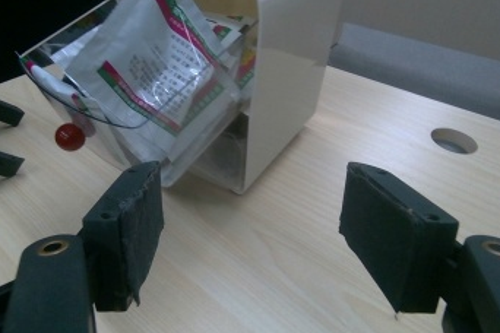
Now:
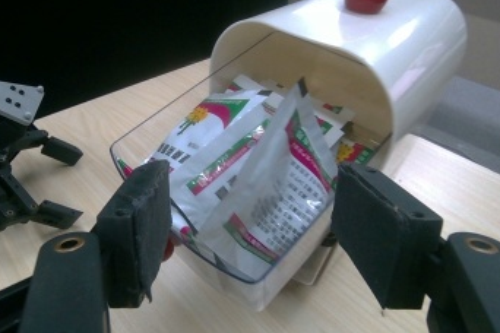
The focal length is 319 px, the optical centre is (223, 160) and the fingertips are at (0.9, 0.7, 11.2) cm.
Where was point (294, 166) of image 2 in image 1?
[175, 39]
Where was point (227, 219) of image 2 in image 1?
[99, 65]
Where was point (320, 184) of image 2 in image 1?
[203, 56]
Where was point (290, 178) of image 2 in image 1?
[172, 50]
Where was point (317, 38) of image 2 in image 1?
out of view
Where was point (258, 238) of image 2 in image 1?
[145, 100]
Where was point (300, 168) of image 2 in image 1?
[180, 41]
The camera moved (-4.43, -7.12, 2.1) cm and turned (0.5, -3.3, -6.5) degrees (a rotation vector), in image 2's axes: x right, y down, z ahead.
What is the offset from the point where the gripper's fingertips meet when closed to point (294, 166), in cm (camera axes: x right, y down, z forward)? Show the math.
Match in image 1: (175, 39)
Lens distortion: small
Without the rotation = (175, 39) rotated by (-0.5, 3.3, 6.5) degrees = (207, 39)
Parallax in y = 39 − 166 = -127 px
Pixels from centre = 39 − 160 = -121 px
Depth = (focal length × move down − pixels from centre × move ahead) / parallax = (319 × (-7.12) − (-121) × 2.1) / (-127) = (-2271.28 − (-254.1)) / (-127) = -2017.18 / (-127) = 15.9 cm
Right of the camera = (x − centre x) × depth / focal length = (294 − 223) × 15.9 / 319 = 3.5 cm
Down from the camera = (y − centre y) × depth / focal length = (166 − 160) × 15.9 / 319 = 0.3 cm
From the fingertips = (right, down, depth) − fingertips = (3.5, 0.3, 15.9) − (0.9, 0.7, 11.2) = (2.6, -0.4, 4.7) cm
Would closing now pinch that exact spot? no
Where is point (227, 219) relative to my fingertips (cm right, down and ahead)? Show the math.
Match in image 1: (99, 65)
Lens distortion: small
Without the rotation = (99, 65) rotated by (-0.5, 3.3, 6.5) degrees = (131, 58)
Parallax in y = 58 − 219 = -161 px
Pixels from centre = 58 − 160 = -102 px
Depth = (focal length × move down − pixels from centre × move ahead) / parallax = (319 × (-7.12) − (-102) × 2.1) / (-161) = (-2271.28 − (-214.2)) / (-161) = -2057.08 / (-161) = 12.8 cm
Right of the camera = (x − centre x) × depth / focal length = (227 − 223) × 12.8 / 319 = 0.2 cm
Down from the camera = (y − centre y) × depth / focal length = (219 − 160) × 12.8 / 319 = 2.4 cm
From the fingertips = (right, down, depth) − fingertips = (0.2, 2.4, 12.8) − (0.9, 0.7, 11.2) = (-0.7, 1.7, 1.6) cm
Would closing now pinch that exact spot? no
